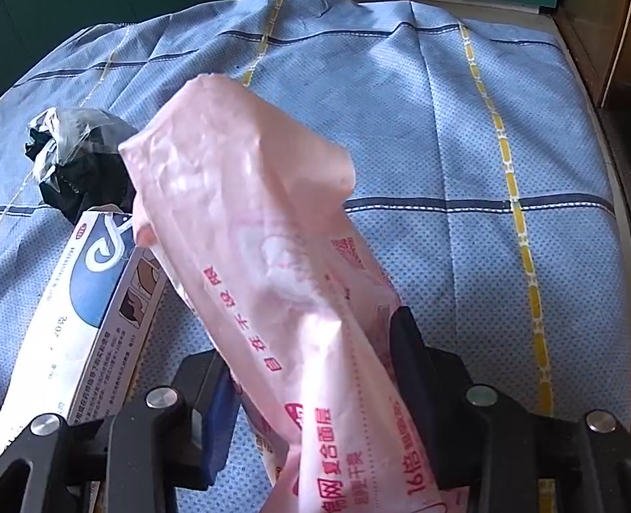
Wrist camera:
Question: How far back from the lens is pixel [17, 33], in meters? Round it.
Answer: 0.59

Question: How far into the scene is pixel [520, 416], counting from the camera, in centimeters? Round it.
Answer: 7

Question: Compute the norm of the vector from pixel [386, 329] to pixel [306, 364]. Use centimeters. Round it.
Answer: 3

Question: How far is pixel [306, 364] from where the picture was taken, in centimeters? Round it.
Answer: 8

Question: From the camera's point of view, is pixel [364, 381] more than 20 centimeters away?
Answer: No.

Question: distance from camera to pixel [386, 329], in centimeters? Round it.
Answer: 11

